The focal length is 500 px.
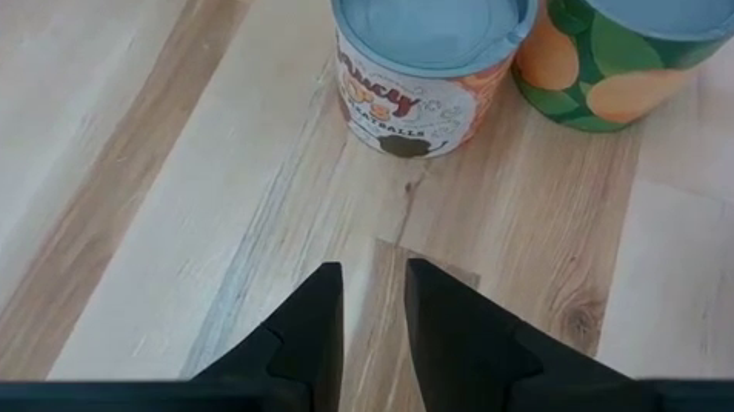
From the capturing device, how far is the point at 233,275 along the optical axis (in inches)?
7.19

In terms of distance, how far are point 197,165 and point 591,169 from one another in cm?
15.6

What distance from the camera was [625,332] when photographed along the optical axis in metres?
0.180

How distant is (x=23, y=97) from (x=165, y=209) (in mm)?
88

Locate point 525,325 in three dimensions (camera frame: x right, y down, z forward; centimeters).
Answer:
(2.3, 1.7, 7.5)

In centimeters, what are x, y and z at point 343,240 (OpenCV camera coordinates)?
(-0.9, 1.3, 18.9)

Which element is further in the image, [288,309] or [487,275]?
[487,275]

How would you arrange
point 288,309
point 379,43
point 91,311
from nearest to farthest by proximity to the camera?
point 288,309
point 379,43
point 91,311

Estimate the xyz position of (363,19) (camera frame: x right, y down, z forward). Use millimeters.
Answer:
(-1, -60, 159)

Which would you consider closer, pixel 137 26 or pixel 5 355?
pixel 5 355

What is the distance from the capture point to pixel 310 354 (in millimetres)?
65

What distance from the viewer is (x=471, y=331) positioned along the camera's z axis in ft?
0.243

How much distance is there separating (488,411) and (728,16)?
0.522ft

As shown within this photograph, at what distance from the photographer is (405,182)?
19.7 centimetres

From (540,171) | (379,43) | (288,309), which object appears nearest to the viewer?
(288,309)

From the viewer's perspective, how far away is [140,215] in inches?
7.44

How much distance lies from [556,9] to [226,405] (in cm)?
17.5

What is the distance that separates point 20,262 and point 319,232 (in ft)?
0.381

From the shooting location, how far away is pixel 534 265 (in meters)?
0.188

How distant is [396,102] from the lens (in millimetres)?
163

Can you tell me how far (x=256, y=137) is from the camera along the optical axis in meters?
0.202

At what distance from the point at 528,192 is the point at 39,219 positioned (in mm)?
193

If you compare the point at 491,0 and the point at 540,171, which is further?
the point at 540,171
